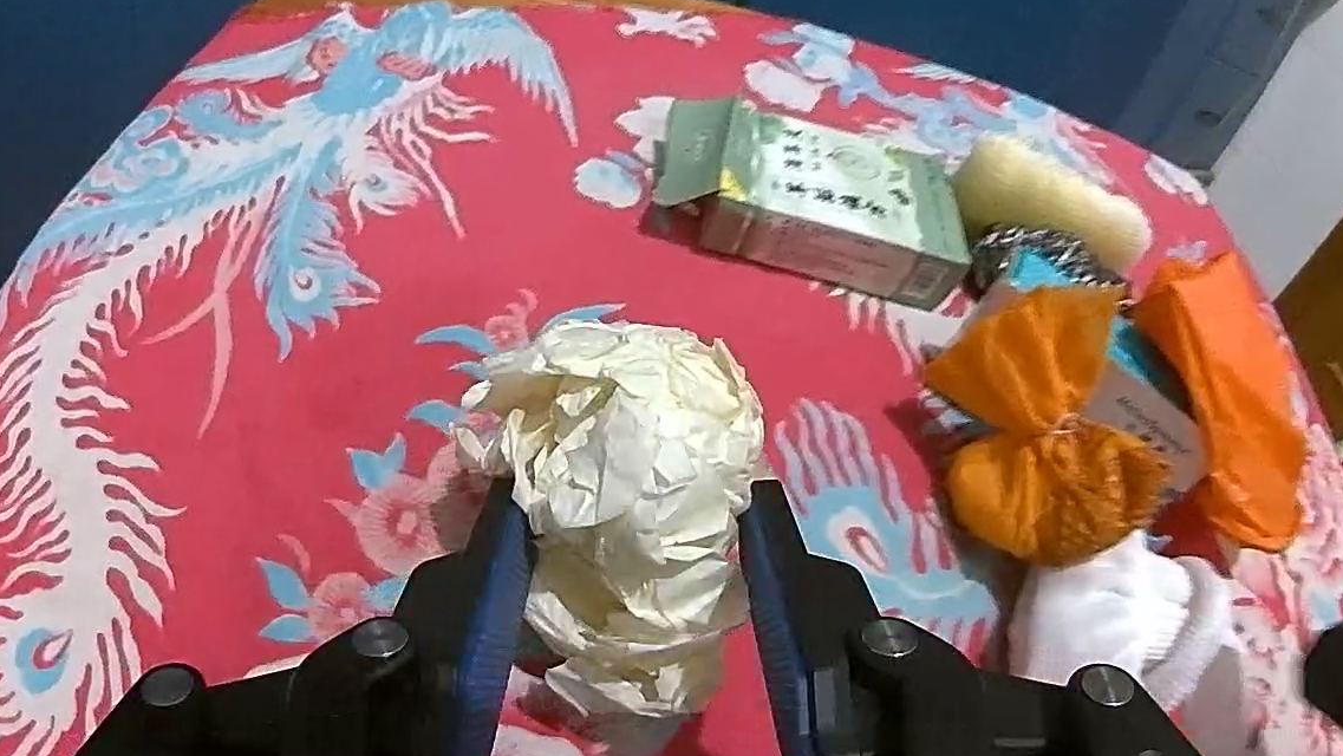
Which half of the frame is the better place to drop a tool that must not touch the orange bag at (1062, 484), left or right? left
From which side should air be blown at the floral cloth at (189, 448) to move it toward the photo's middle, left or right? left
